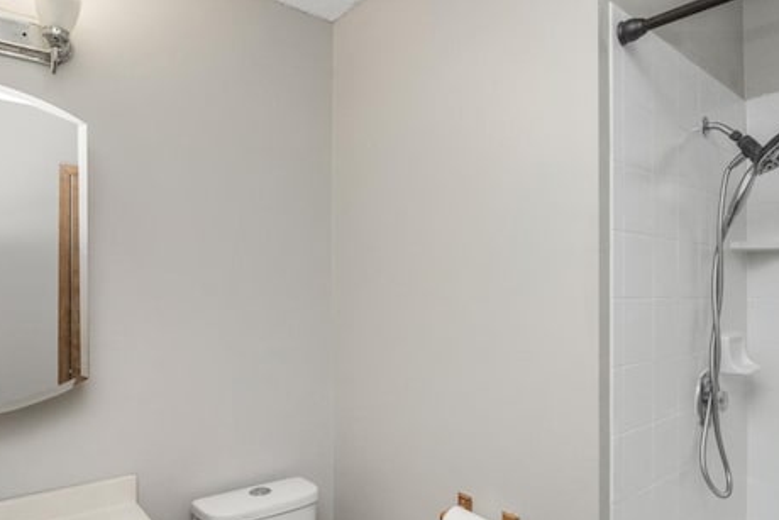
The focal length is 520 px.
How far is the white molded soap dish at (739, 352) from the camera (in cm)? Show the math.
Edge pixels: (737, 333), (737, 376)
True size ~ 13.2 cm
Size in the image = 376 - 333 = 43 px
Depth = focal length * true size / size in the image = 520 * 13.2 / 43 = 159.6 cm
